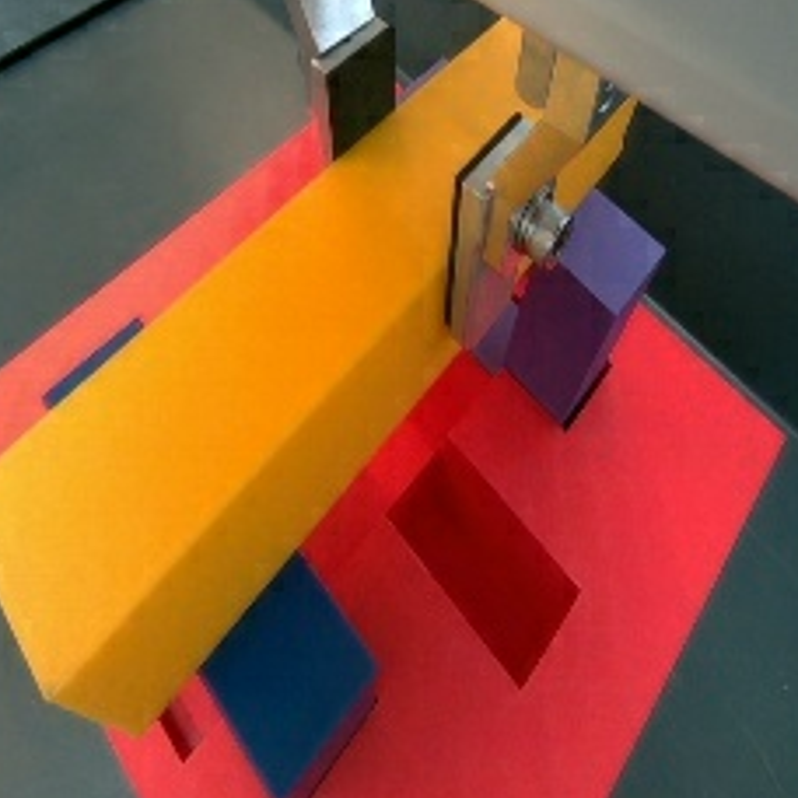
Input: For a 0.6 in opening, is the purple post seen at <572, 320> narrow enough? True or false?
Output: false
